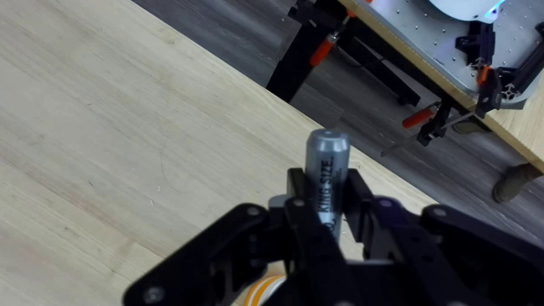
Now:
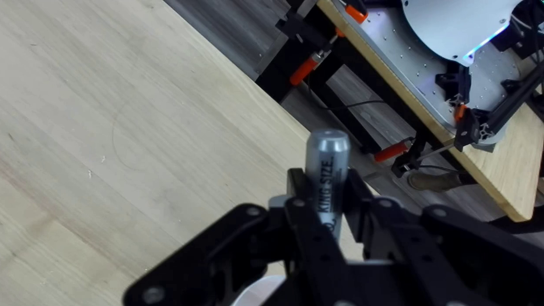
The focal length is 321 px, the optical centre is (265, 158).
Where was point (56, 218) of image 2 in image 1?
[135, 241]
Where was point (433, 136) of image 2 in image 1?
[456, 102]
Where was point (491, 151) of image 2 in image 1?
[520, 107]
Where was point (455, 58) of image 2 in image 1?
[475, 17]
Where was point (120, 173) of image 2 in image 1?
[173, 197]
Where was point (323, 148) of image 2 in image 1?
moved
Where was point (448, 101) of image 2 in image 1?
[470, 66]
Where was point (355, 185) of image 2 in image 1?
on the gripper
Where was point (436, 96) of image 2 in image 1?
[456, 62]
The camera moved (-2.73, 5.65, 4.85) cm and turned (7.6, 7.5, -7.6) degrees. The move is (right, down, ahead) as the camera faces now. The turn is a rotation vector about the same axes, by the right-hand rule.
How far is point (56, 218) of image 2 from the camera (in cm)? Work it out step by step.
Match in image 1: (135, 241)
Lens distortion: small
Corrected for the turn = (135, 241) rotated by (-7.6, -7.5, 7.6) degrees = (62, 273)
Parallax in y = 273 − 218 = 55 px
Pixels from centre = 273 − 158 = 115 px
Depth = (focal length × move down − pixels from centre × move ahead) ÷ parallax = (321 × 5.65 − 115 × 4.85) ÷ 55 = (1813.65 − 557.75) ÷ 55 = 1255.9 ÷ 55 = 22.8 cm
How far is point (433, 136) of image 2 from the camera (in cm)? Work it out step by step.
Match in image 1: (456, 102)
Lens distortion: small
Corrected for the turn = (456, 102) rotated by (-7.6, -7.5, 7.6) degrees = (404, 168)
Parallax in y = 168 − 136 = 32 px
Pixels from centre = 168 − 158 = 10 px
Depth = (focal length × move down − pixels from centre × move ahead) ÷ parallax = (321 × 5.65 − 10 × 4.85) ÷ 32 = (1813.65 − 48.5) ÷ 32 = 1765.15 ÷ 32 = 55.2 cm
